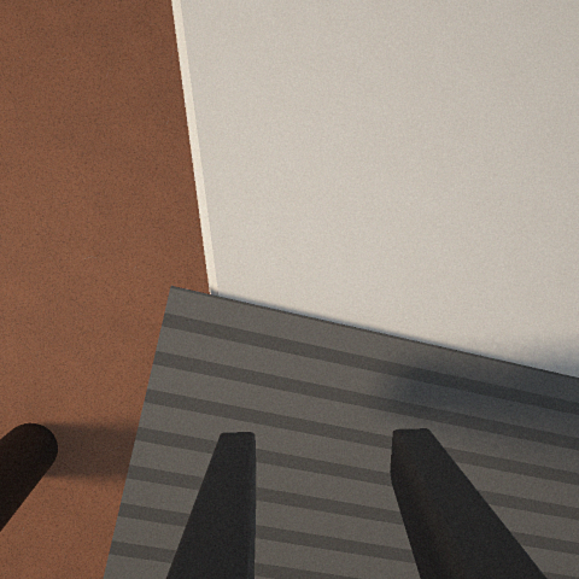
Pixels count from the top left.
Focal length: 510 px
**Question:** Shift needed to aim at the spot at (492,474), excluding any forward motion in m? No need to be exact.
**Answer:** 0.06m right / 0.04m down.

**Question:** The gripper tips — how far from the spot at (495,345) in m? No need to be exact.
**Answer:** 0.08m.

**Question:** The spot at (450,3) is on the left or the right of the end effector?
**Answer:** Right.

**Question:** Given the wrist camera frame, should the end effector be moved up or down to point directly at the spot at (450,3)?
**Answer:** Up.

